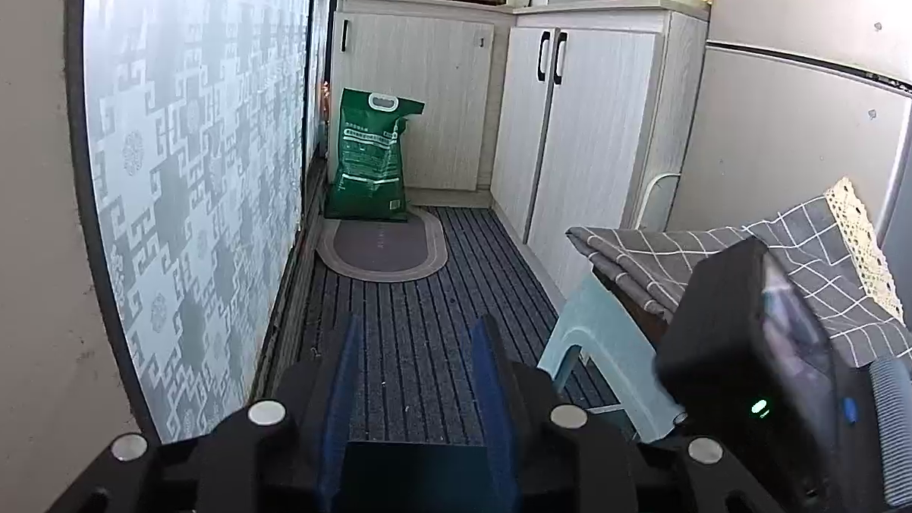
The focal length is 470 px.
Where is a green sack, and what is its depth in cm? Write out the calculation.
Location: (369, 187)
Edges: (365, 218), (384, 94)
Apparent span = sqrt((384 - 365)**2 + (218 - 94)**2) = 125 px
Real span ~ 41.3 cm
Distance from the camera = focal length * real span / apparent span = 470 * 41.3 / 125 = 155.3 cm
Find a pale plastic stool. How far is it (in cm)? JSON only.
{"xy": [592, 323], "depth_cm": 38.1}
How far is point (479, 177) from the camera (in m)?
1.666
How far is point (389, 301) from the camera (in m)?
1.086
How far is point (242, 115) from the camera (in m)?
0.513
